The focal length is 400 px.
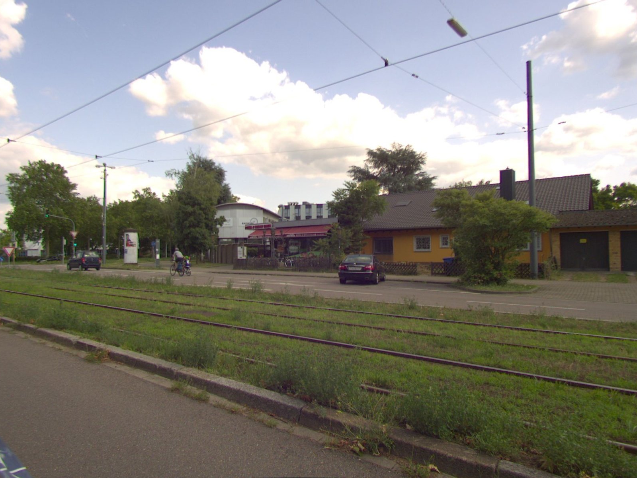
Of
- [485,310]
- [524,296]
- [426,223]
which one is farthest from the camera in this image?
[426,223]

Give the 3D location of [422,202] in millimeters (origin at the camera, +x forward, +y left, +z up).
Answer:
(38589, -9903, 3412)

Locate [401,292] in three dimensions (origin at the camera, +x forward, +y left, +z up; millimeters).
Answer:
(15440, -3183, -2014)

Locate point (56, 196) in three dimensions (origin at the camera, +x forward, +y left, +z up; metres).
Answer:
(69.24, 47.05, 7.39)

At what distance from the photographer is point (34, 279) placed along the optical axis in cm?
2216

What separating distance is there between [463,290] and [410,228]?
15.8m

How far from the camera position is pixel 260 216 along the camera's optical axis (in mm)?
67772

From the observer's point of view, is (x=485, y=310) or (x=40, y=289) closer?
(x=485, y=310)

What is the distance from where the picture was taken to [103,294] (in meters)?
14.3

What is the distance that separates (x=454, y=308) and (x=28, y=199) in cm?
7739

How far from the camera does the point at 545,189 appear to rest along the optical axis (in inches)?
1291

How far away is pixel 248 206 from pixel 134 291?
176ft

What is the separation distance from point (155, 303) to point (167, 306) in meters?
0.71

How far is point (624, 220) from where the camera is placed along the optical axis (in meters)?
23.3

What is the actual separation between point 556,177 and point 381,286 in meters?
24.4

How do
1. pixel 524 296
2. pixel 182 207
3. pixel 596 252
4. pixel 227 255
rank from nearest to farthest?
pixel 524 296, pixel 596 252, pixel 182 207, pixel 227 255

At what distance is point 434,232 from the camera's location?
32.2 meters

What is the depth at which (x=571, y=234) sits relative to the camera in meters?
24.6

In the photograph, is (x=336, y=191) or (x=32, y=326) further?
(x=336, y=191)

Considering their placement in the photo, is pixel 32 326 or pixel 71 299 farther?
pixel 71 299

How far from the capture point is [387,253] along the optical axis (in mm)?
34495

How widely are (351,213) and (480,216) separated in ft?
50.0

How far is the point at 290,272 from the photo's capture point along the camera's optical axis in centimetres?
3051
